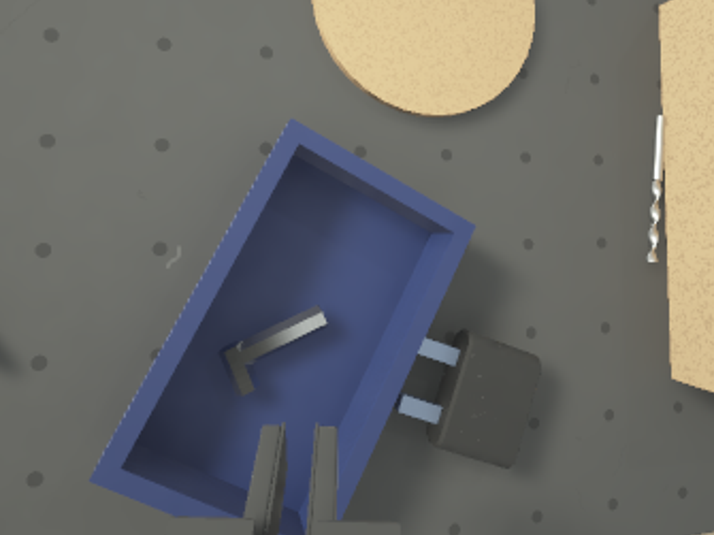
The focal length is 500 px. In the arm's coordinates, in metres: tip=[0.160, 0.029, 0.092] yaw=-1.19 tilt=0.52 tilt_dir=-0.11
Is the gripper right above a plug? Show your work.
Plug: at (478, 397)
Spot straight below the gripper: (270, 367)
Offset right in the picture ≈ 0.076 m
Offset up in the picture ≈ -0.012 m
Picture right, in the arm's axes = (cos(yaw), sin(yaw)) = (cos(-1.19), sin(-1.19)) = (0.372, -0.928)
Picture up, in the arm's axes = (-sin(yaw), cos(yaw)) = (0.928, 0.372)
Move = offset right * picture right + offset up * picture up = 0.076 * (0.372, -0.928) + (-0.012) * (0.928, 0.372) = (0.017, -0.075) m
New position = tip + move = (0.160, 0.029) + (0.017, -0.075) = (0.177, -0.046) m
Distance to move = sqrt(0.017^2 + (-0.075)^2) = 0.077 m
Lined up (within 0.02 m)? 0.077 >= 0.02, so no
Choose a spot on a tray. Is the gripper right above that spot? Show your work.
Tray: at (312, 378)
Spot straight below the gripper: (270, 367)
Offset right in the picture ≈ 0.015 m
Offset up in the picture ≈ -0.005 m
Picture right, in the arm's axes = (cos(yaw), sin(yaw)) = (cos(-1.19), sin(-1.19)) = (0.372, -0.928)
Picture up, in the arm's axes = (-sin(yaw), cos(yaw)) = (0.928, 0.372)
Move = offset right * picture right + offset up * picture up = 0.015 * (0.372, -0.928) + (-0.005) * (0.928, 0.372) = (0.001, -0.016) m
New position = tip + move = (0.160, 0.029) + (0.001, -0.016) = (0.161, 0.013) m
Distance to move = sqrt(0.001^2 + (-0.016)^2) = 0.016 m
Lined up (within 0.02 m)? 0.016 < 0.02, so yes
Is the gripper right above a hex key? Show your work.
Hex key: at (267, 346)
Spot straight below the gripper: (270, 367)
Offset right in the picture ≈ -0.003 m
Offset up in the picture ≈ 0.010 m
Picture right, in the arm's axes = (cos(yaw), sin(yaw)) = (cos(-1.19), sin(-1.19)) = (0.372, -0.928)
Picture up, in the arm's axes = (-sin(yaw), cos(yaw)) = (0.928, 0.372)
Move = offset right * picture right + offset up * picture up = -0.003 * (0.372, -0.928) + 0.010 * (0.928, 0.372) = (0.008, 0.007) m
New position = tip + move = (0.160, 0.029) + (0.008, 0.007) = (0.168, 0.036) m
Distance to move = sqrt(0.008^2 + 0.007^2) = 0.011 m
Lined up (within 0.02 m)? 0.011 < 0.02, so yes
